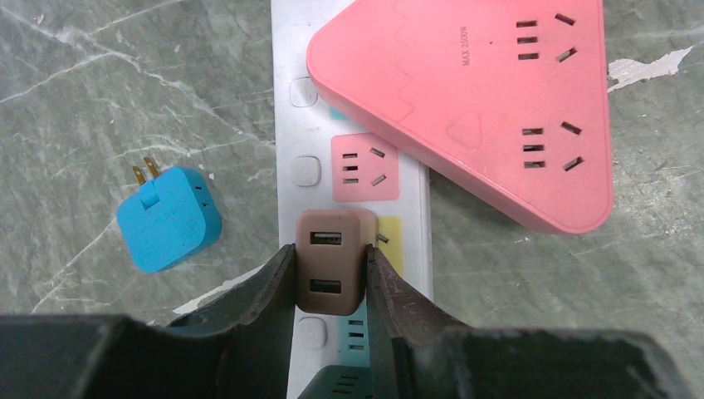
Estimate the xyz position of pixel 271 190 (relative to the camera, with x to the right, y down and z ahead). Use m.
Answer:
(-0.051, -0.007, 0.227)

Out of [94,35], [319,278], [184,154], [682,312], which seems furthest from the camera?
[94,35]

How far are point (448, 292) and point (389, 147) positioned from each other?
86mm

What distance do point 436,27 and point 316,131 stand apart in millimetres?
76

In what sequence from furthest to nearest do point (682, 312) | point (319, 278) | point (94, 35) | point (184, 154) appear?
point (94, 35), point (184, 154), point (682, 312), point (319, 278)

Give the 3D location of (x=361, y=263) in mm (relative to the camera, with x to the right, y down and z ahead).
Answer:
(4, 23, 135)

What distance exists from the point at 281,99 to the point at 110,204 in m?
0.170

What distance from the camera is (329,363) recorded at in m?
0.178

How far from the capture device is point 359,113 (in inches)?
5.94

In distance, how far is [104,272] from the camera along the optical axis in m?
0.267

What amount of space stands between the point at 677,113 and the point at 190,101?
276mm

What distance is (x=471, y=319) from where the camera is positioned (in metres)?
0.193

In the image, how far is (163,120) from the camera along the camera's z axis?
0.822ft

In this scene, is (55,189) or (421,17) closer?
(421,17)

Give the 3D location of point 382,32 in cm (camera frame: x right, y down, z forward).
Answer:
(1.2, -6.6, 14.0)

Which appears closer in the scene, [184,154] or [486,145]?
[486,145]

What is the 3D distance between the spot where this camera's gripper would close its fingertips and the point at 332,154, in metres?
0.053

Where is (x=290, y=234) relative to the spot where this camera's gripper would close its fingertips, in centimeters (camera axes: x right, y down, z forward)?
(-2.6, 0.0, 3.9)

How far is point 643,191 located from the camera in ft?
0.559

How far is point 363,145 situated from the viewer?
17.8 centimetres

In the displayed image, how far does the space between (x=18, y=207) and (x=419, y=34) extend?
13.63 inches

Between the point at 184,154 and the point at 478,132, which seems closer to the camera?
the point at 478,132

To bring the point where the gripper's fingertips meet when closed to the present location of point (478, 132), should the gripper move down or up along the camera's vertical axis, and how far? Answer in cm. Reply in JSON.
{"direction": "up", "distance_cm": 4.4}

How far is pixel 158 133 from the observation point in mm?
252

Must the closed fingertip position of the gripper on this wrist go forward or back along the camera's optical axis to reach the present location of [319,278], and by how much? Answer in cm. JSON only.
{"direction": "back", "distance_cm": 1.8}

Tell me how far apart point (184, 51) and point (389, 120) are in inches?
7.13

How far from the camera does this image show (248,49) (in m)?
0.231
